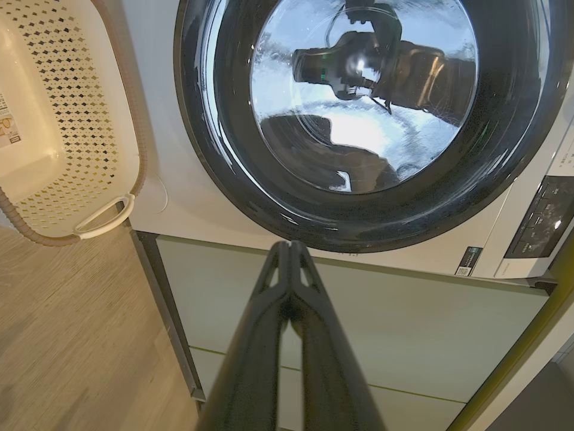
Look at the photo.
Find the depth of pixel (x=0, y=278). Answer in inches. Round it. About 16 in.
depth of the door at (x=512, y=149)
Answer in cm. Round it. 36 cm or so.
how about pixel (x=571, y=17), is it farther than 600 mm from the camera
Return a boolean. False
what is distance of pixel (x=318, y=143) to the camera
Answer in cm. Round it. About 46 cm.
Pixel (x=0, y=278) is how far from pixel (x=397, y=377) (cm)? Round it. About 82 cm, straight-line.
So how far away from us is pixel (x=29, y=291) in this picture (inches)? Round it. Maybe 18 in.
